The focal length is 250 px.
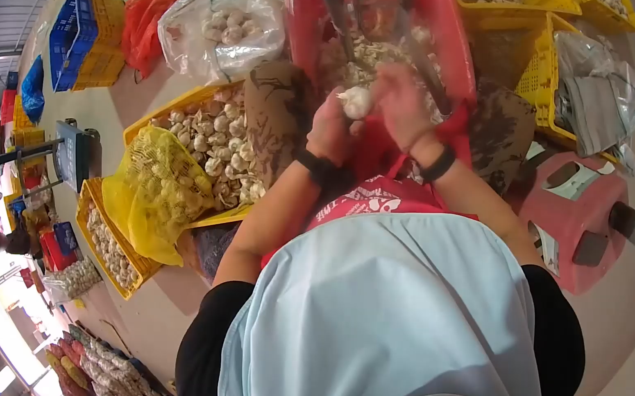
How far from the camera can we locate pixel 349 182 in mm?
409

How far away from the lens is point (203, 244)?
675 millimetres

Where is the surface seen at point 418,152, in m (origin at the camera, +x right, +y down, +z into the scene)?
(0.141, -0.062, 0.327)

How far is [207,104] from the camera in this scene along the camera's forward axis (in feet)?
2.064

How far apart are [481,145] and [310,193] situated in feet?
1.088

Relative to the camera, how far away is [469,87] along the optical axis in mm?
461

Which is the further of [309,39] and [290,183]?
[309,39]

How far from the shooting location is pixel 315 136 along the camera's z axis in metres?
0.353

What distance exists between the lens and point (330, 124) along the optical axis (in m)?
0.347

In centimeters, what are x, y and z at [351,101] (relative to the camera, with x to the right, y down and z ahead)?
(4.8, -13.8, 34.0)

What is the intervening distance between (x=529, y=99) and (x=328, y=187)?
2.301ft

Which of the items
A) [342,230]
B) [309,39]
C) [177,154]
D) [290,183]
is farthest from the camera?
[177,154]

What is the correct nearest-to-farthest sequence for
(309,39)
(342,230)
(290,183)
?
(342,230) → (290,183) → (309,39)

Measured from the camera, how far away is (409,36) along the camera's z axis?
1.796 ft

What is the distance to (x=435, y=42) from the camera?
1.784 ft

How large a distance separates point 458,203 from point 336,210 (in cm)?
17.8

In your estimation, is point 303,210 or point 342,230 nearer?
point 342,230

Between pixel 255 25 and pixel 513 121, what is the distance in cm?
57.3

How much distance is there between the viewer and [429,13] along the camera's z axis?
0.514 meters

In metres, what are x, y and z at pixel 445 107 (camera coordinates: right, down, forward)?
(0.353, -0.247, 0.598)

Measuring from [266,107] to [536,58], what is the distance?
31.09 inches

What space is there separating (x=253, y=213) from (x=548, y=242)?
695 mm

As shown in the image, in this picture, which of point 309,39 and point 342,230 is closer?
point 342,230
